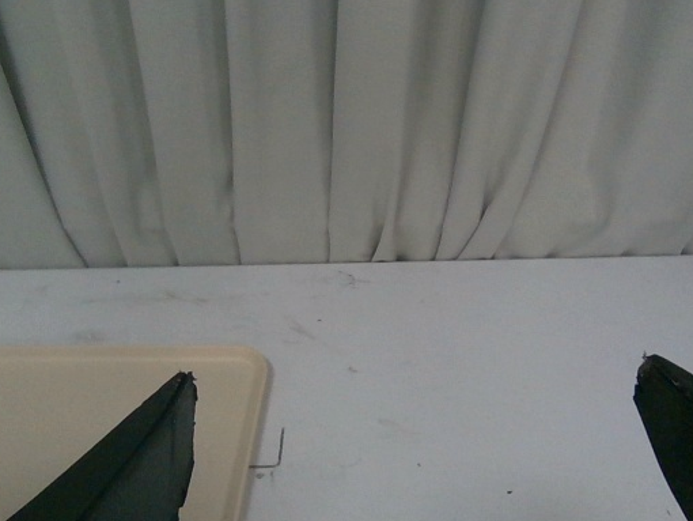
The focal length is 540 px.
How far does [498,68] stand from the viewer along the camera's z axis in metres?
0.48

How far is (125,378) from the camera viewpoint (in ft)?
1.56

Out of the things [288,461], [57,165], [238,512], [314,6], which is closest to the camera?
[238,512]

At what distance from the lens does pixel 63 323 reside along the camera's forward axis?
1.793 ft

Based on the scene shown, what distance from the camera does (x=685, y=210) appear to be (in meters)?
0.60

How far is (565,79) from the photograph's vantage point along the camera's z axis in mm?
501

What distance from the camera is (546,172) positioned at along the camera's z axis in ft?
1.84

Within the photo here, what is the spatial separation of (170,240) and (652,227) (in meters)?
0.55

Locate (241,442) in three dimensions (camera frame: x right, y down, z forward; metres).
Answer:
(-0.080, 0.138, 0.412)

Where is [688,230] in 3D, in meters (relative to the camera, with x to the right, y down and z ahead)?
(0.393, -0.034, 0.614)

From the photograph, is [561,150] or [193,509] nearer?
[193,509]

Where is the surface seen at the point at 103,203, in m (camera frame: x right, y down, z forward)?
(-0.257, -0.061, 0.572)

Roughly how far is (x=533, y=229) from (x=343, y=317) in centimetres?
24.3

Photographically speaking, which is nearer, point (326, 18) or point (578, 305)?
point (326, 18)

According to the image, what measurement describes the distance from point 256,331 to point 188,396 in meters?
0.44

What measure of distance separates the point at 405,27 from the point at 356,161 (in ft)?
0.44

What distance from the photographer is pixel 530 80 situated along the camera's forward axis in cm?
49.1

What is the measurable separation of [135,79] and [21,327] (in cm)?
27.3

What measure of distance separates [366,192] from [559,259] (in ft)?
0.84

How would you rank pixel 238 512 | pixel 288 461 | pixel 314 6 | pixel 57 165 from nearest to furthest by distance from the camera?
pixel 238 512 < pixel 288 461 < pixel 314 6 < pixel 57 165

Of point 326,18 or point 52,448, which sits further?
point 326,18

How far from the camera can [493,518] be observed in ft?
1.19

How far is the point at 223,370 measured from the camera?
0.48 m
